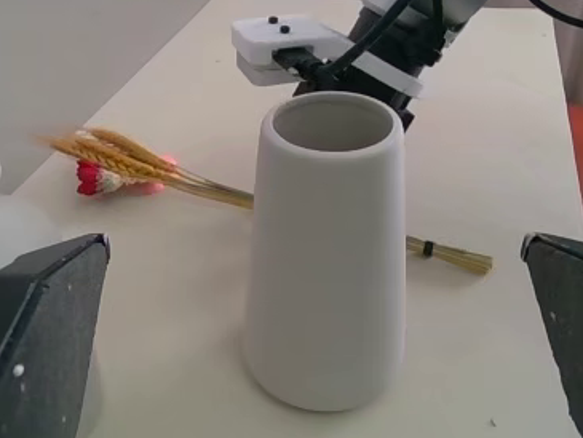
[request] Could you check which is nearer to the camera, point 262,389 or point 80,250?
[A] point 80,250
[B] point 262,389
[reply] A
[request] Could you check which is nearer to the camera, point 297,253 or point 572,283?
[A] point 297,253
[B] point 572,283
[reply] B
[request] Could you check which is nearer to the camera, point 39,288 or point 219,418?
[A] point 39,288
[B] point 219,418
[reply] A
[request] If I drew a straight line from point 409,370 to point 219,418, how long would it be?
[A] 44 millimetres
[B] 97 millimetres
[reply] B
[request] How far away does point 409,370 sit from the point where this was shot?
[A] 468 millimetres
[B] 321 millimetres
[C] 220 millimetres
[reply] B
